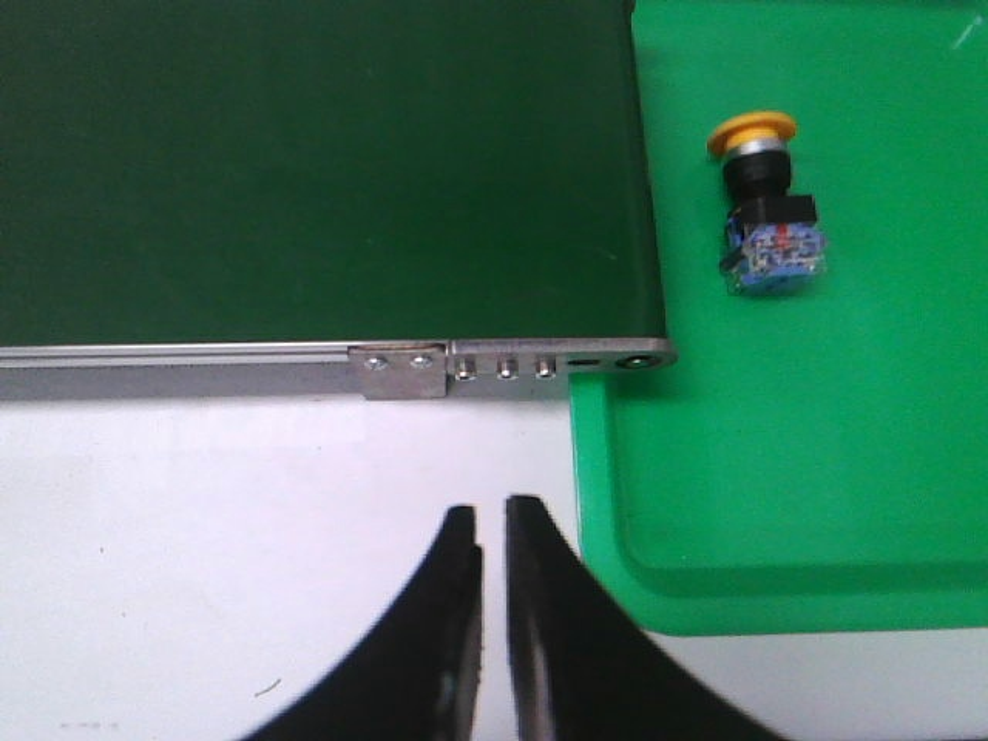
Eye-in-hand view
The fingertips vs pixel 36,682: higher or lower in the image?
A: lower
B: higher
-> B
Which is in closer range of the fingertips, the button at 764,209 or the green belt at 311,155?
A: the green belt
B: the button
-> A
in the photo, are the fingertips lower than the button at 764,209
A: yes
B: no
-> A
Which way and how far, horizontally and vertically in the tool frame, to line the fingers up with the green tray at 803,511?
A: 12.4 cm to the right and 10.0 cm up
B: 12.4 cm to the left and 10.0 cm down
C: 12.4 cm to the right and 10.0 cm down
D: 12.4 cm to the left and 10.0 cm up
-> C
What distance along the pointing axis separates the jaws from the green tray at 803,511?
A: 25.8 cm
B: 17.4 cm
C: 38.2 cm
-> B
